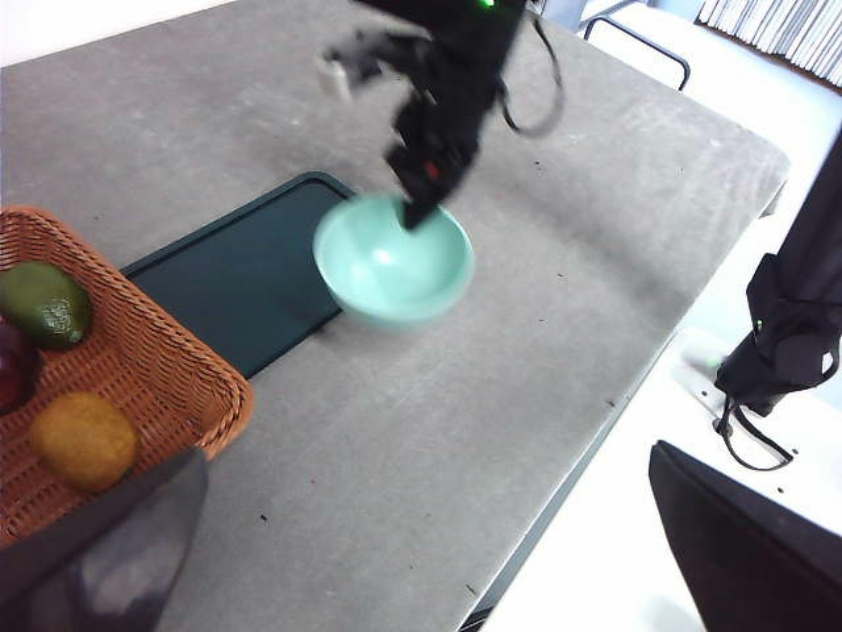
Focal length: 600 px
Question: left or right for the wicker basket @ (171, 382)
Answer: Left

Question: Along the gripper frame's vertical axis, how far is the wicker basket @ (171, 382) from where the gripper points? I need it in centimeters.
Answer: Down by 13.7 centimeters

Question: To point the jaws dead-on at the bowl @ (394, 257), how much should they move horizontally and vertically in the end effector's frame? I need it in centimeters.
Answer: Left by 3.5 centimeters / down by 6.8 centimeters

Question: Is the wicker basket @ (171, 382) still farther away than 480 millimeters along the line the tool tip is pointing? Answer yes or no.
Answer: No

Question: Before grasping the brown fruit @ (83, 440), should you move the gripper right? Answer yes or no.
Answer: No

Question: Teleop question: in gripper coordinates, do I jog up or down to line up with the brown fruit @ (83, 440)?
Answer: Down

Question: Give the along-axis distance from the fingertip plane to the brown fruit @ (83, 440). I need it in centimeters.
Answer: 23.6 centimeters

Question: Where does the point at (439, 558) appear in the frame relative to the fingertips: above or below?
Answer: Below

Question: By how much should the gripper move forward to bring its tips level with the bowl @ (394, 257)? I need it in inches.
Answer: 16.5 inches

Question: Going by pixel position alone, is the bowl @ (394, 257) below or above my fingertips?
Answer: Above

